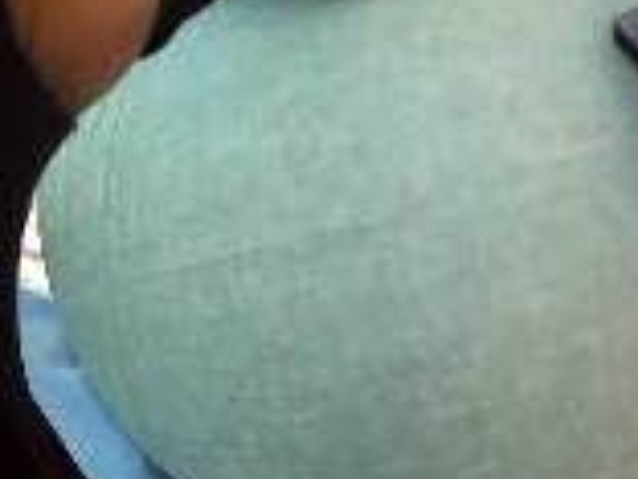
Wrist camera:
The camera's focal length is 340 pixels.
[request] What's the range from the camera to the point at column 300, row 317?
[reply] 14.7 centimetres.
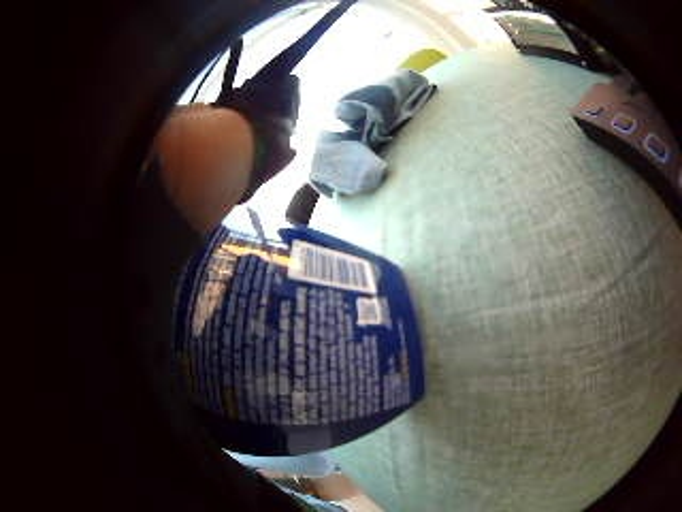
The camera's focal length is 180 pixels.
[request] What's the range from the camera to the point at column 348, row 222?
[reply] 20.9 centimetres.
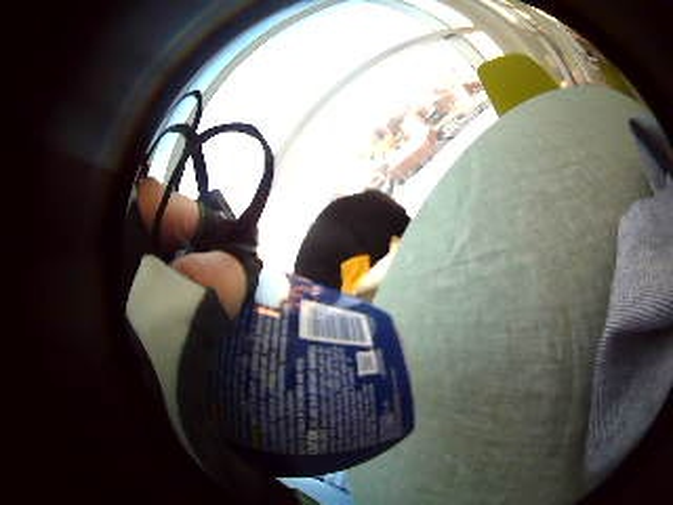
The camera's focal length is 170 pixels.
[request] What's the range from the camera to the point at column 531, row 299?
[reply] 7.9 centimetres.
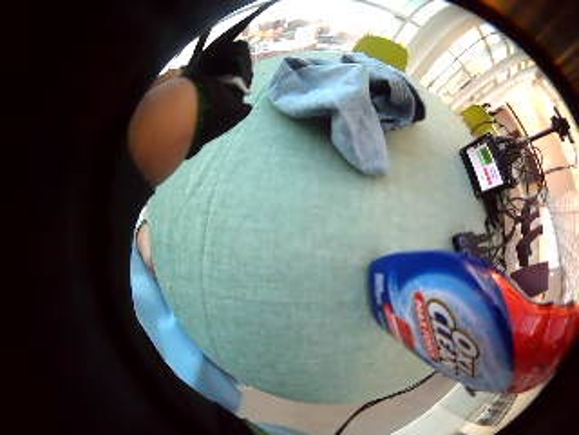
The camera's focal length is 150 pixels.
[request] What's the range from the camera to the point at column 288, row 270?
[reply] 13.0 centimetres.
